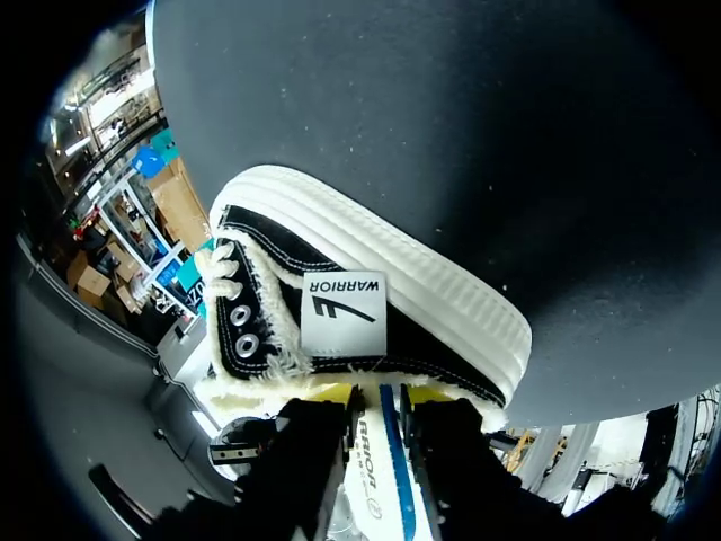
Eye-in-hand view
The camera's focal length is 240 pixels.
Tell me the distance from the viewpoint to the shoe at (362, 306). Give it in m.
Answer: 0.092
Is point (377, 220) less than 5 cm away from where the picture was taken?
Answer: Nope
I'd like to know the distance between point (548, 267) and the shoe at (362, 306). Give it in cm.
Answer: 7.5
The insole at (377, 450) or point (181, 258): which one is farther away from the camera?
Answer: point (181, 258)
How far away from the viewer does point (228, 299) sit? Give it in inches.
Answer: 4.2
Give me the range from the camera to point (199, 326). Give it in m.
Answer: 2.869
